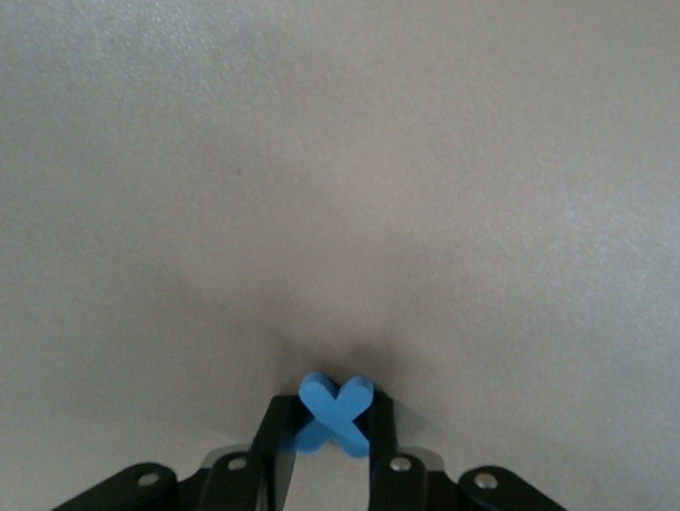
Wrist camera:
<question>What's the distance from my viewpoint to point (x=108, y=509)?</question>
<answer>10.2 centimeters</answer>
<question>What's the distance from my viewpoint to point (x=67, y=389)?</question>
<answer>16.0 centimeters</answer>
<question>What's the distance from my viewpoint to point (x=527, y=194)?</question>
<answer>14.0 centimeters</answer>
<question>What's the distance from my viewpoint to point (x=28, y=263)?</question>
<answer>15.4 centimeters</answer>
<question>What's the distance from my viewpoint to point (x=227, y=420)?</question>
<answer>15.8 centimeters</answer>
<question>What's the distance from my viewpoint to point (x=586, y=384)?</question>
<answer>14.9 centimeters</answer>
